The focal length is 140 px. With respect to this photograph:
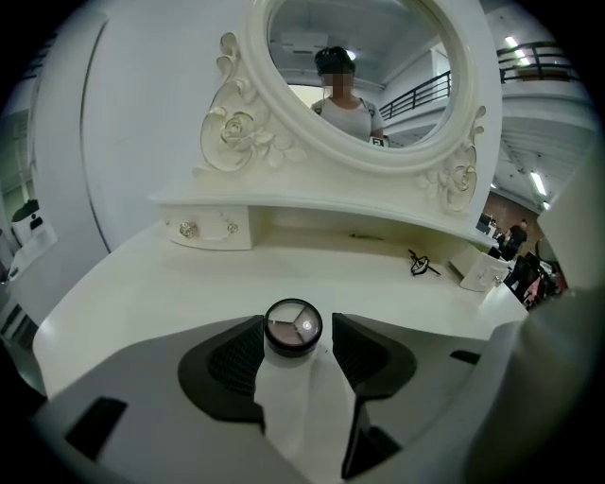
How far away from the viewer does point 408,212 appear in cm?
18.2

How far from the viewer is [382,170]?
9.18 inches

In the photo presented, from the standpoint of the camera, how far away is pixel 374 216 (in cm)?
17.6

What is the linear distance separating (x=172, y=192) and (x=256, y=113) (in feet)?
0.857

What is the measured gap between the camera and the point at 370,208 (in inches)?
6.84

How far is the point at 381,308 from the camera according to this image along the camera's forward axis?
0.147m

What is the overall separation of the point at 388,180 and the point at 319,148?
0.150 meters

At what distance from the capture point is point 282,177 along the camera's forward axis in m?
0.255

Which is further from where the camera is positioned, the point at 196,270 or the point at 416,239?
the point at 416,239

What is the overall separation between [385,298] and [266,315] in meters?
0.146

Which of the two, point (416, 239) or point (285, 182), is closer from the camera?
point (285, 182)

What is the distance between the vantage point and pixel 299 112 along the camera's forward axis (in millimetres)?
191

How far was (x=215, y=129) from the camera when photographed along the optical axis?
0.655 feet

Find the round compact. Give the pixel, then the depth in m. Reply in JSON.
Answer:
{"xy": [293, 324], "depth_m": 0.108}

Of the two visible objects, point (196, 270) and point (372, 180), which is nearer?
point (196, 270)

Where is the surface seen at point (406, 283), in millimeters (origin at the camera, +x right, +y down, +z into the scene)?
(161, 61, 187)

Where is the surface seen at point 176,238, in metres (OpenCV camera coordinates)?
(-0.207, -0.008, 0.191)

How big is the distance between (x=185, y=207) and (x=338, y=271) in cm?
23.5
